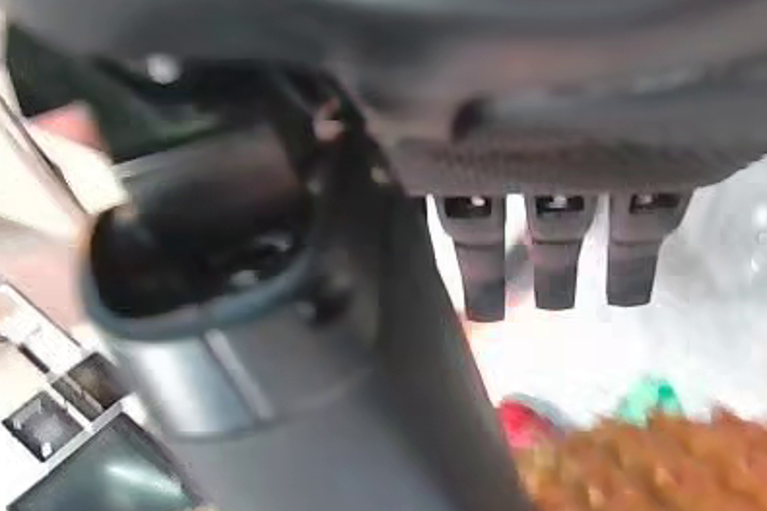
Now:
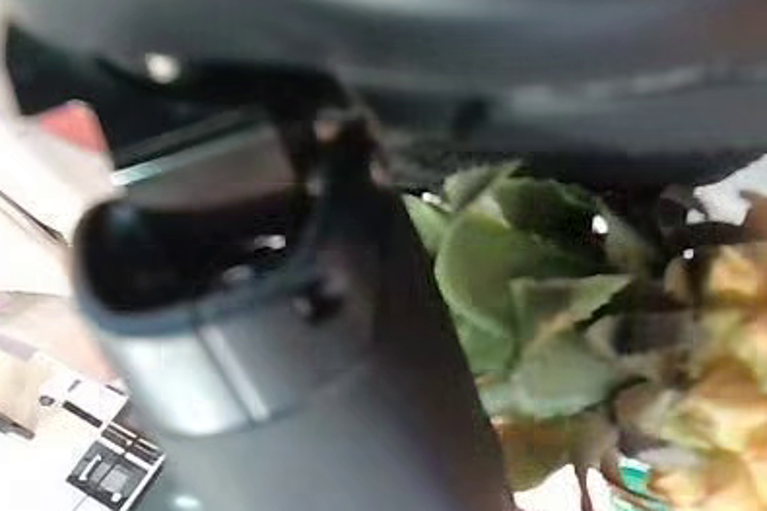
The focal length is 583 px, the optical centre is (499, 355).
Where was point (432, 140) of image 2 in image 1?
on the gripper
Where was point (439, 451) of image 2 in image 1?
on the gripper
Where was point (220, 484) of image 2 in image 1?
on the gripper
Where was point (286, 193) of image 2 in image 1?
on the gripper
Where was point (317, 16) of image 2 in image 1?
on the gripper
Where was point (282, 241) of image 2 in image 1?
on the gripper
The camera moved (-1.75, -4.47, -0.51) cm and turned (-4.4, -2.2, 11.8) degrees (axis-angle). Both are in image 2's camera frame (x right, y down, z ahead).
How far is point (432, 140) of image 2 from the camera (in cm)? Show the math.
In image 1: it moves with the camera, so can't triangulate
Estimated depth ~ 6.0 cm
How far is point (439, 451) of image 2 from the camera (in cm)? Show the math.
In image 1: it moves with the camera, so can't triangulate
Estimated depth ~ 6.8 cm
